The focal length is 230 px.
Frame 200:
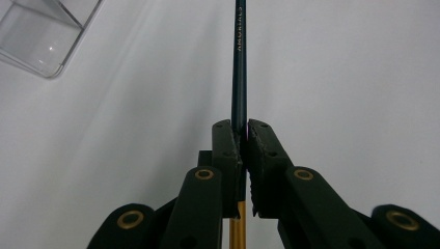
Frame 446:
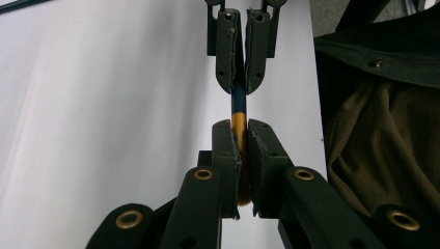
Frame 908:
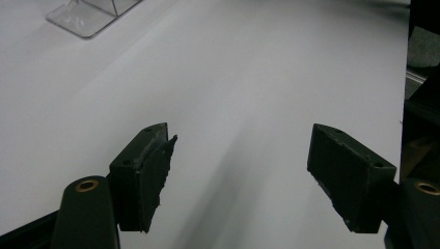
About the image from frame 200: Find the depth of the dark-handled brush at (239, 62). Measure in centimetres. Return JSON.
{"result_cm": 9.4}
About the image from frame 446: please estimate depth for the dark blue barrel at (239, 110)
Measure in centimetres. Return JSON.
{"result_cm": 10.0}
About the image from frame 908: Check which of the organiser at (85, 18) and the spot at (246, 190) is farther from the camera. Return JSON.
{"result": "organiser at (85, 18)"}
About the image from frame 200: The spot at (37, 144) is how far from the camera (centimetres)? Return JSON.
{"result_cm": 15.0}
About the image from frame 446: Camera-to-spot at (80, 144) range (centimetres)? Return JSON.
{"result_cm": 19.3}
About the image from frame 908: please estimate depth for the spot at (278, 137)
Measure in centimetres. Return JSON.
{"result_cm": 19.2}
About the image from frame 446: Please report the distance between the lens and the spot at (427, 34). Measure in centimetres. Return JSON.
{"result_cm": 28.0}
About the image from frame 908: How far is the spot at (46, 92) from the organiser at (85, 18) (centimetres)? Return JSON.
{"result_cm": 9.5}
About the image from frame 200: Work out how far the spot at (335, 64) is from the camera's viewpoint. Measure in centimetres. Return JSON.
{"result_cm": 16.9}
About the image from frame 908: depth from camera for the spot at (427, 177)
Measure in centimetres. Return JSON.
{"result_cm": 26.0}
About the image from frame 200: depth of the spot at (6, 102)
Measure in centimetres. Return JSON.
{"result_cm": 15.4}
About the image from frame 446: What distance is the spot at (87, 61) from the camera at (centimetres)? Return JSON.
{"result_cm": 21.2}
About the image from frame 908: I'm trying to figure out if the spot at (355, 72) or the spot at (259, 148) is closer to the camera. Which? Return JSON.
{"result": "spot at (259, 148)"}
